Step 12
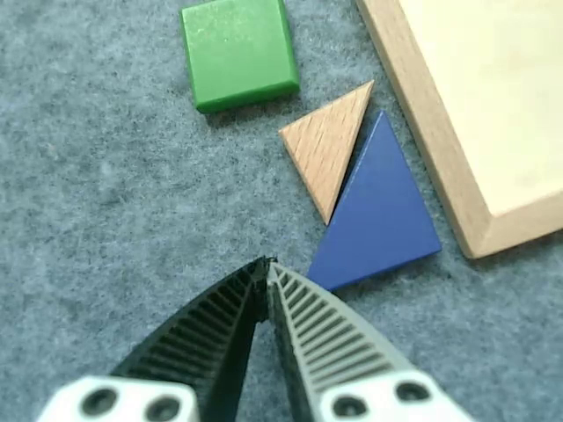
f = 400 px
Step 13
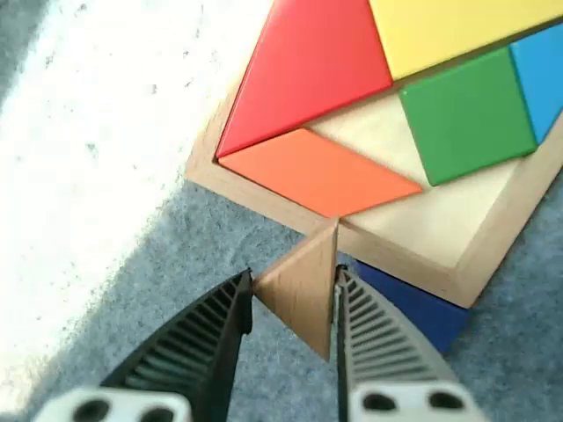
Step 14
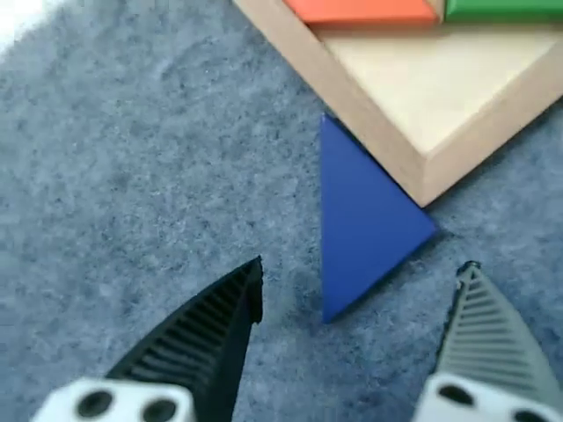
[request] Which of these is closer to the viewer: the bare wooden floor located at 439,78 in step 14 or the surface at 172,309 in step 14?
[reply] The bare wooden floor located at 439,78 in step 14 is closer.
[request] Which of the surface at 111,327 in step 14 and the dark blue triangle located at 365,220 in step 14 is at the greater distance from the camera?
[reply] I think the surface at 111,327 in step 14.
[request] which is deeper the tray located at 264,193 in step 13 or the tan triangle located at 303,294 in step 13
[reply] The tray is further.
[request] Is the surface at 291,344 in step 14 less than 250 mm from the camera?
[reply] Yes
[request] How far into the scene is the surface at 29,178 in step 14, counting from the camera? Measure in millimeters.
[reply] The surface at 29,178 in step 14 sits about 141 mm away.
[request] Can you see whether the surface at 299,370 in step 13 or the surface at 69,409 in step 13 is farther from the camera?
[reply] Looks like the surface at 299,370 in step 13.
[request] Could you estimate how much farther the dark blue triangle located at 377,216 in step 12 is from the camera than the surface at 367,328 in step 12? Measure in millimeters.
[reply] That's about 29 mm.
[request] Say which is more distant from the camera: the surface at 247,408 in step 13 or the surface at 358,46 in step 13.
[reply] The surface at 247,408 in step 13 is farther.
